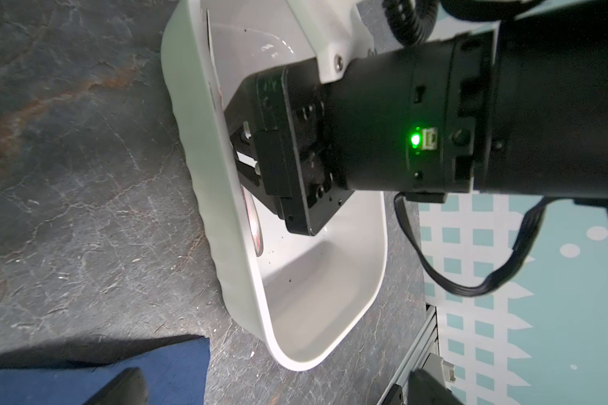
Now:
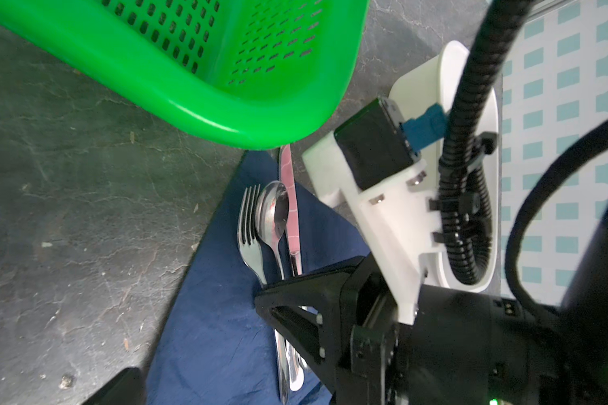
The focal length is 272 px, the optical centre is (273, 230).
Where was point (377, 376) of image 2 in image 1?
moved
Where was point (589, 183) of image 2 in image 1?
hidden
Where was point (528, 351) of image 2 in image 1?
moved
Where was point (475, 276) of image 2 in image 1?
moved
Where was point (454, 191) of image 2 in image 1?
moved
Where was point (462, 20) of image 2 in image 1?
out of view
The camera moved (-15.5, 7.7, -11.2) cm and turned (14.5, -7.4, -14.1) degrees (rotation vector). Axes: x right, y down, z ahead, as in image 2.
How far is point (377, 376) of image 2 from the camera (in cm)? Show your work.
Match in image 1: it moved, so can't triangulate
Depth by eye ~ 10.9 cm
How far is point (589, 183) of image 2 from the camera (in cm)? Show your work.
Match in image 1: hidden, so can't triangulate
Depth by eye ~ 49.9 cm
